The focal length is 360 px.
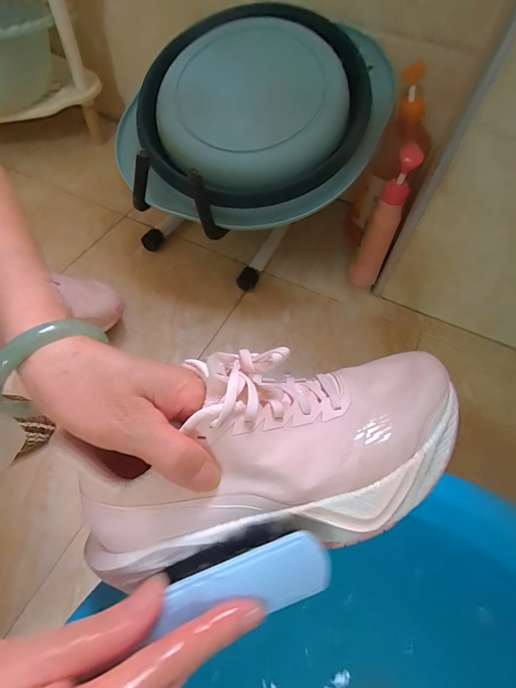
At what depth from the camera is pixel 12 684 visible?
0.14m

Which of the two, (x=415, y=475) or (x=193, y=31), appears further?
(x=193, y=31)

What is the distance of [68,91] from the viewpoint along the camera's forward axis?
2.389ft

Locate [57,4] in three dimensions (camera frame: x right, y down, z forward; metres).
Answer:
(-0.347, -0.587, 0.615)

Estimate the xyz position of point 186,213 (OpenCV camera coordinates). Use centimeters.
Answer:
(-10.2, -18.6, 50.6)

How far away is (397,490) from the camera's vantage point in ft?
0.66

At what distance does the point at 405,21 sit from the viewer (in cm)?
61.8

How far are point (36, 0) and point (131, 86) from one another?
0.24 m

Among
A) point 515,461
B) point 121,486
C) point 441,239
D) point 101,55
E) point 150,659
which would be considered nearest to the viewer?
point 150,659

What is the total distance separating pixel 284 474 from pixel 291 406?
38mm

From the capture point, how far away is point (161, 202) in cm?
51.7

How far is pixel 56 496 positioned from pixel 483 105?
2.125 feet

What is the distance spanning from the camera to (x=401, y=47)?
1.844ft

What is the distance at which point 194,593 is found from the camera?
0.17 meters

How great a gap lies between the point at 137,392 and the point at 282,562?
11.3 centimetres

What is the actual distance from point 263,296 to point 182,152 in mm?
248

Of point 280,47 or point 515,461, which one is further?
point 280,47

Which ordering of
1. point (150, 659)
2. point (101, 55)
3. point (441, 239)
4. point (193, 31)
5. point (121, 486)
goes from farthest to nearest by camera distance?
point (101, 55), point (193, 31), point (441, 239), point (121, 486), point (150, 659)

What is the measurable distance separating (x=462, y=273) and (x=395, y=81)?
0.31 m

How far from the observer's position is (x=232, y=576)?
0.579 feet

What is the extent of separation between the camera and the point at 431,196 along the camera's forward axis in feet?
1.57

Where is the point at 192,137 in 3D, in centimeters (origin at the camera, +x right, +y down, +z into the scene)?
(-9.1, -28.5, 49.1)

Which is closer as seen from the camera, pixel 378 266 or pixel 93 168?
pixel 378 266
